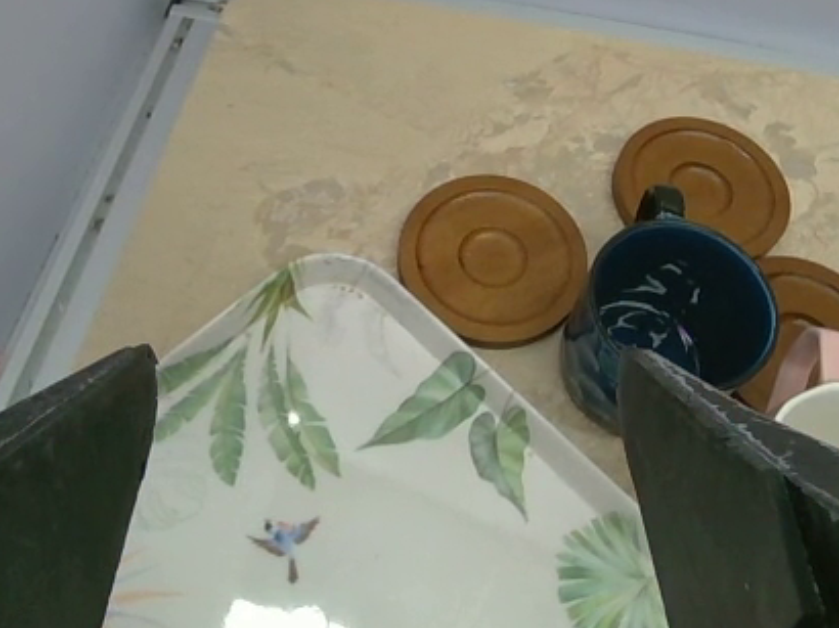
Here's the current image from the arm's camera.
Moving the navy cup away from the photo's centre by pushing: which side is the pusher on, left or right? left
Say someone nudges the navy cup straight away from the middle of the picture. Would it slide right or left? right
